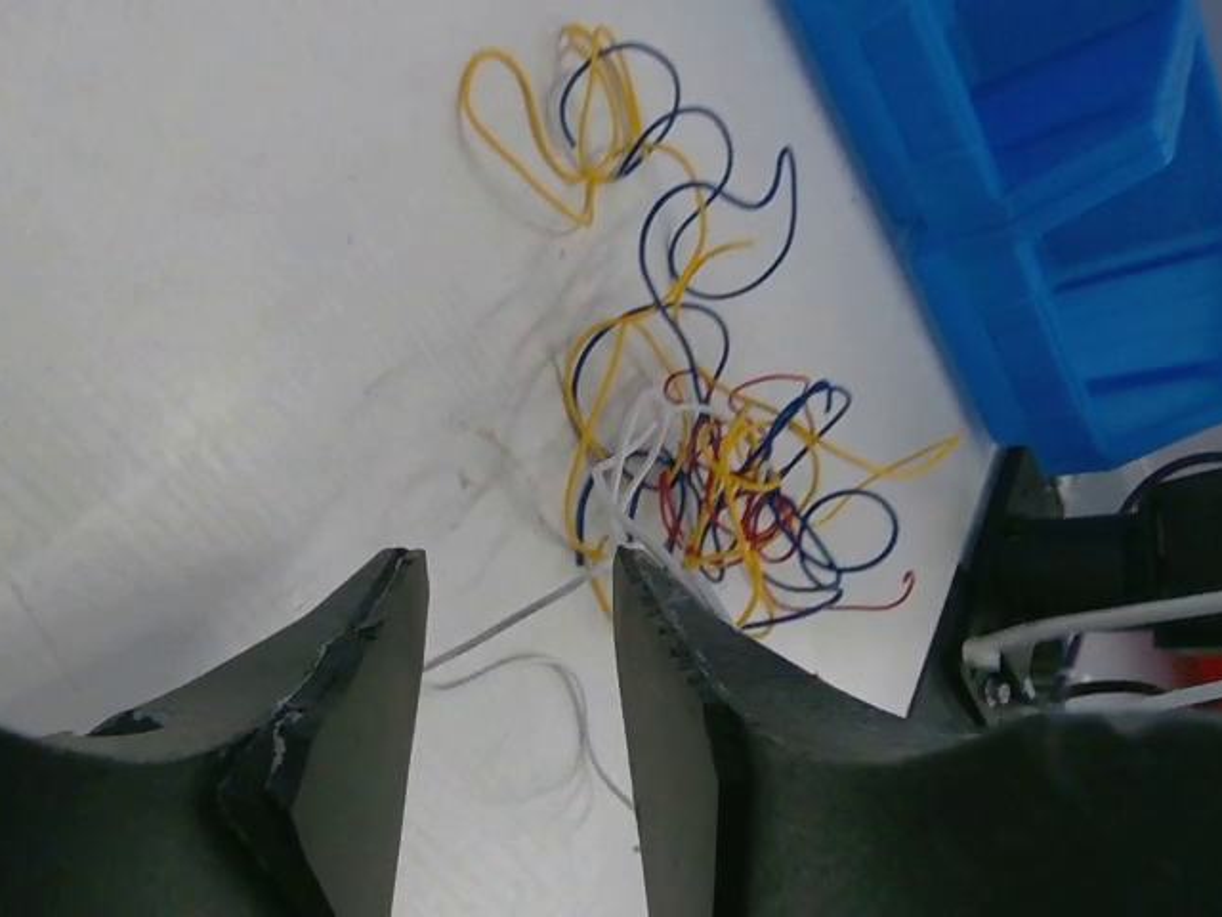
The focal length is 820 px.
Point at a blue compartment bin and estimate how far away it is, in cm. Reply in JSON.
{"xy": [1007, 100], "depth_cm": 49.2}
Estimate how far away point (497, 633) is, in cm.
22.8
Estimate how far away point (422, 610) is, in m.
0.135
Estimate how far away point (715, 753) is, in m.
0.067
